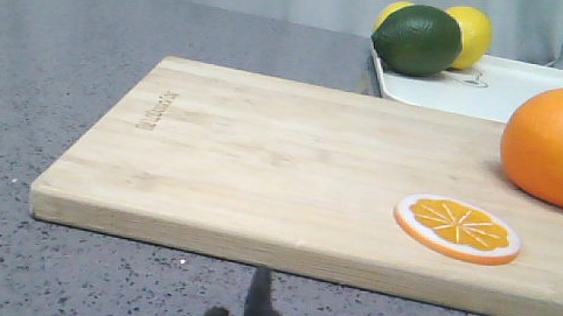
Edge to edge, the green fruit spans 3.1 in.
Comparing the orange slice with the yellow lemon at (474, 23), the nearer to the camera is the orange slice.
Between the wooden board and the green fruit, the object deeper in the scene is the green fruit.
